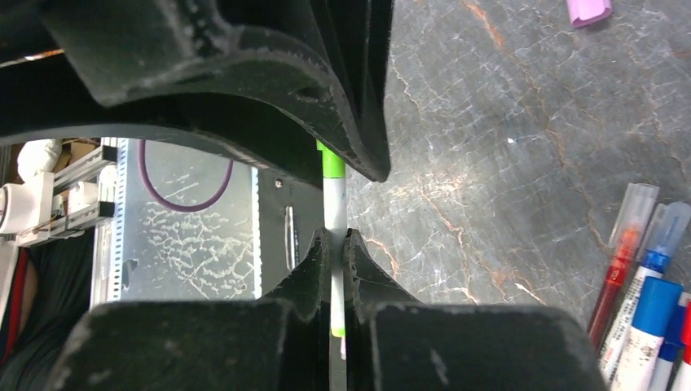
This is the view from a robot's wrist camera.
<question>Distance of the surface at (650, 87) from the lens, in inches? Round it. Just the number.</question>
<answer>9</answer>
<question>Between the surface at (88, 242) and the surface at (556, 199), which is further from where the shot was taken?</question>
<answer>surface at (88, 242)</answer>
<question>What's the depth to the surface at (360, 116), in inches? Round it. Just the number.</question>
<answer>4</answer>
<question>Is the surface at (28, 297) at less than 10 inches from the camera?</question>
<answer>No.</answer>
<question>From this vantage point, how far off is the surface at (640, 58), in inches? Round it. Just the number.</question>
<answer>9</answer>
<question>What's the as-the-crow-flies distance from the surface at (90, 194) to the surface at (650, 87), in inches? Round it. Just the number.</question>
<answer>33</answer>
